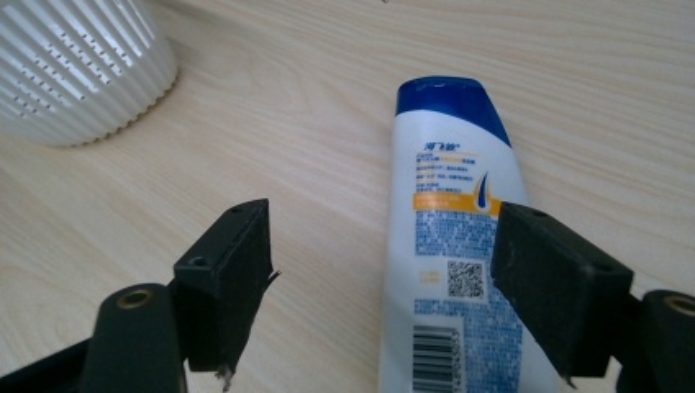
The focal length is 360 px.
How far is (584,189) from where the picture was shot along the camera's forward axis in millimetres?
168

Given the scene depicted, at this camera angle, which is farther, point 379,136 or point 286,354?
point 379,136

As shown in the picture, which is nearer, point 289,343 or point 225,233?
point 225,233

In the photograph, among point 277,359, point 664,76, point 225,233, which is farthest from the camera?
point 664,76

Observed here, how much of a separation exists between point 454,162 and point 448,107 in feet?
0.095

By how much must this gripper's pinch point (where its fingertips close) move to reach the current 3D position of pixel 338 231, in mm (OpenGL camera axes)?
(-13, -11, -61)

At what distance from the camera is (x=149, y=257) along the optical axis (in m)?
0.180

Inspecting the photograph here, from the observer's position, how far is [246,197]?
0.622 ft

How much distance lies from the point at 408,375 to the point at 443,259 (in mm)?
41

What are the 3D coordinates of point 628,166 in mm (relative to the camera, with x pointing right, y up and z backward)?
(136, 14, -171)

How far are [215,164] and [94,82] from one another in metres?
0.076

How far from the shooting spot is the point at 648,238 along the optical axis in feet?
0.506

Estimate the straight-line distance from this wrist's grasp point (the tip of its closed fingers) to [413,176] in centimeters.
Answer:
3.9

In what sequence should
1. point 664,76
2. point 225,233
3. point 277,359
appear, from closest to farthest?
point 225,233, point 277,359, point 664,76

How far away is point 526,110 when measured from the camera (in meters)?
0.193

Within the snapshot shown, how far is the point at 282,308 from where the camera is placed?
160 mm

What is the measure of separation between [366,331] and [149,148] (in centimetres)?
16.6

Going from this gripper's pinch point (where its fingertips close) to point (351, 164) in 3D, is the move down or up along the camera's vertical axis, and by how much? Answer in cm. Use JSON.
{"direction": "up", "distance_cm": 2.3}

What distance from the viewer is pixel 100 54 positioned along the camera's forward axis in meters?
0.187

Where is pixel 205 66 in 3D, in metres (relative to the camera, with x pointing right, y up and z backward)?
(-0.096, 0.088, -0.241)

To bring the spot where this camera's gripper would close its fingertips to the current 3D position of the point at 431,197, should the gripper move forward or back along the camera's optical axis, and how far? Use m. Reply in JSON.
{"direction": "forward", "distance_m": 0.024}

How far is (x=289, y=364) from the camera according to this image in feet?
0.489

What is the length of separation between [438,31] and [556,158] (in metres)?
0.111

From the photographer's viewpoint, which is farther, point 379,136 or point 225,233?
point 379,136

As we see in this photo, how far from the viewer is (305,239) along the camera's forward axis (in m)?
0.174

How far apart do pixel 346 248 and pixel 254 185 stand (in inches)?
2.45

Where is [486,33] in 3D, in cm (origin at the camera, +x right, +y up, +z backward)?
(8.7, 10.2, -22.3)
